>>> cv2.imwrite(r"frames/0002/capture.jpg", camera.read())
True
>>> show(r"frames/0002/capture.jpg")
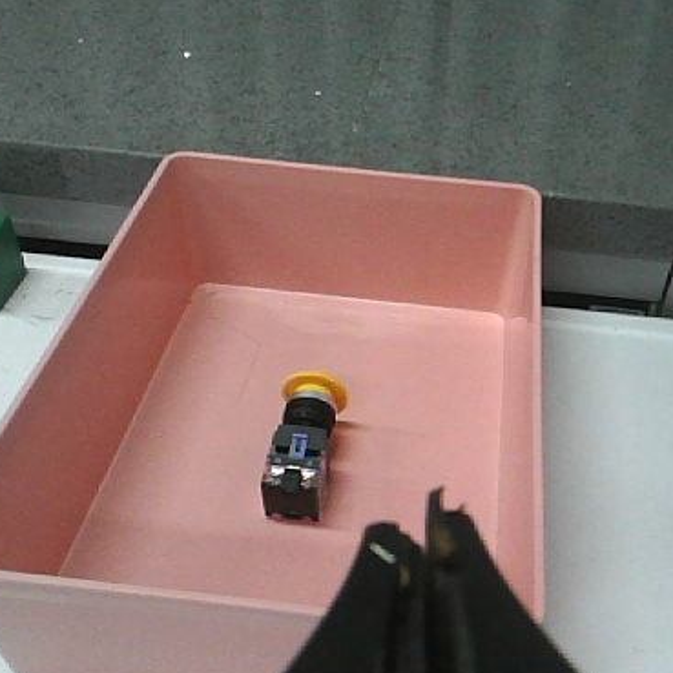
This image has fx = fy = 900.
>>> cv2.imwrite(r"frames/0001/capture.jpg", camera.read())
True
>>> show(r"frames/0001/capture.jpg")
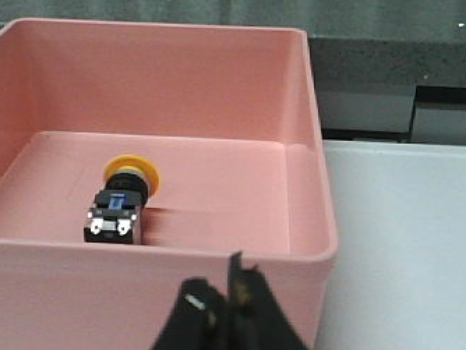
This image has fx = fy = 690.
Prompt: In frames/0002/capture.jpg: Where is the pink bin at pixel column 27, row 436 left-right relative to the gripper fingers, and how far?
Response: I'd say 17.7 cm to the left.

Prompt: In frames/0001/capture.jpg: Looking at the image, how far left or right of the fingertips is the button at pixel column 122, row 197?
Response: Close to 6.1 cm to the left.

